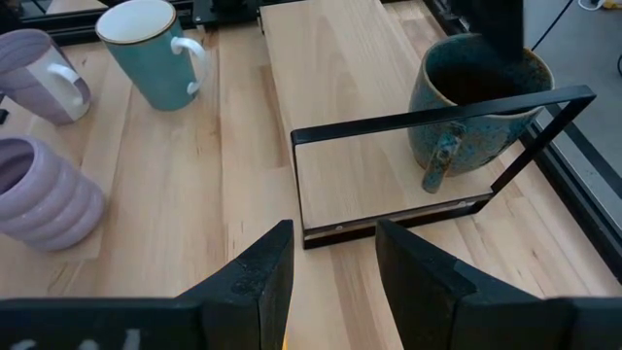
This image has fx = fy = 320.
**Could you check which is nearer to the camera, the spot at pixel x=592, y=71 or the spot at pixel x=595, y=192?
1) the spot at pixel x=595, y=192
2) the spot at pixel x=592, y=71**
1

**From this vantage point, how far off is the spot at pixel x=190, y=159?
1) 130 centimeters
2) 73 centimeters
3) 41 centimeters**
3

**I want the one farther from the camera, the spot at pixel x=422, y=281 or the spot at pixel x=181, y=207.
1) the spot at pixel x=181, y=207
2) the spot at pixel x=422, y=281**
1

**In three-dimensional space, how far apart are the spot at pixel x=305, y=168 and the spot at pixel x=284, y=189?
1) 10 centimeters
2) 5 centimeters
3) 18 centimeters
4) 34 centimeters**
2

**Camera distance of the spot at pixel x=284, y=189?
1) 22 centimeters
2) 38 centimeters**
2

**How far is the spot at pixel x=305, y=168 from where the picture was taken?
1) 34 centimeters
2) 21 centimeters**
1

